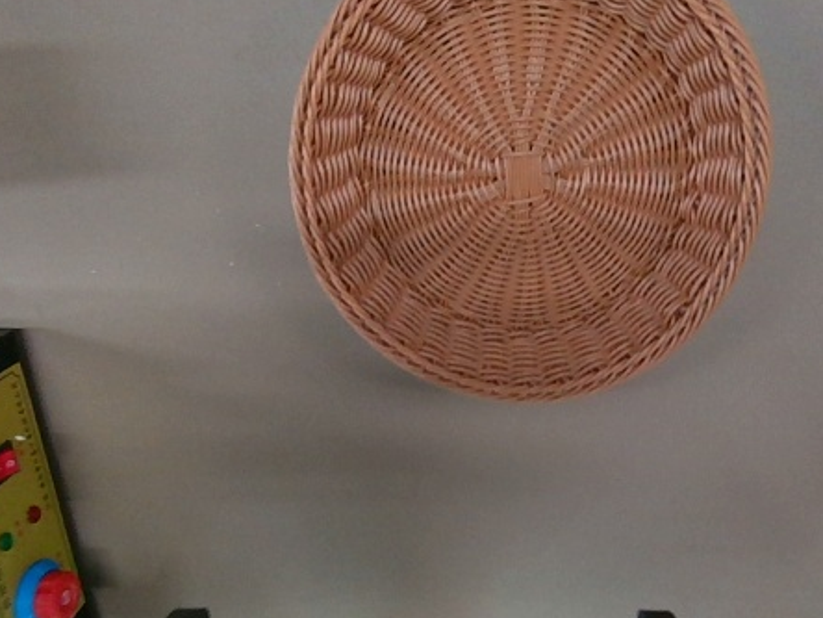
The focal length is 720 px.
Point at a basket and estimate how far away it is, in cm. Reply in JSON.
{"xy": [529, 156], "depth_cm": 47.6}
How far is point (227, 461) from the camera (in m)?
0.589
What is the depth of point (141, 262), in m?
0.523
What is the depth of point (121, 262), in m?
0.524
